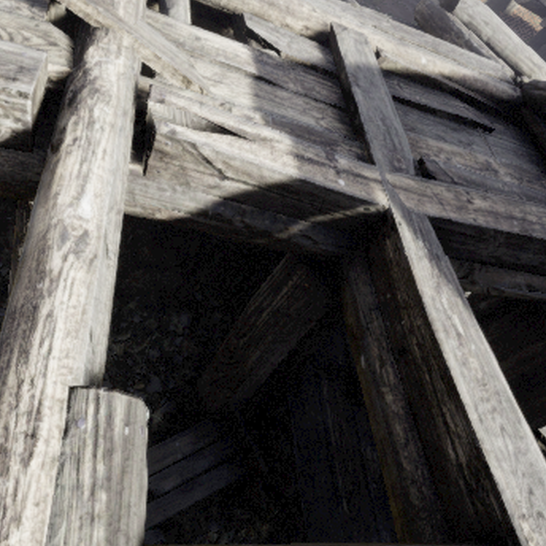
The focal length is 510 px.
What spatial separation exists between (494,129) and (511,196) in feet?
3.64

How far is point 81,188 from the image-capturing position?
7.23 ft

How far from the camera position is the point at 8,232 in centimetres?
619

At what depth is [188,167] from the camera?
294 centimetres

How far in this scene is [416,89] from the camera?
473 cm

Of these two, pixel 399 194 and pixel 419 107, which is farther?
pixel 419 107

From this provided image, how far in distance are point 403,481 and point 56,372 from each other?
192cm

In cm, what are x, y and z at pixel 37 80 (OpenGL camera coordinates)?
(-119, 99, -251)

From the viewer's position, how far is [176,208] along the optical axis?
317cm

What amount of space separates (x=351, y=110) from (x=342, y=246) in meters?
1.17

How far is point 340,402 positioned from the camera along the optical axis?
5924 mm

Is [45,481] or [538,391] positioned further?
[538,391]

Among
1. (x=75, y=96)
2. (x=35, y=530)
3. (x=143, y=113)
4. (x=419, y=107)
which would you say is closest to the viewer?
(x=35, y=530)

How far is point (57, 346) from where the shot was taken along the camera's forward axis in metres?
1.80

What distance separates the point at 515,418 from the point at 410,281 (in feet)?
2.85

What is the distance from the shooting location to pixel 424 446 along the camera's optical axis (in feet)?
9.02

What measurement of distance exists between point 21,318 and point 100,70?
59.5 inches

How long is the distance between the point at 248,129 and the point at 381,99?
1.55 meters

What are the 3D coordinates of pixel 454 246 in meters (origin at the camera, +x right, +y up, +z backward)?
(1.36, 0.21, -3.79)

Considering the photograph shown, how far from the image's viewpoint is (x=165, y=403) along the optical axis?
6.35 m

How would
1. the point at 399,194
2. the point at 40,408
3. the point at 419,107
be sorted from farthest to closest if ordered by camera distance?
the point at 419,107, the point at 399,194, the point at 40,408

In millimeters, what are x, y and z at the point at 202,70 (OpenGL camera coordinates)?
(-500, 1449, -3501)

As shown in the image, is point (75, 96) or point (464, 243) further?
point (464, 243)
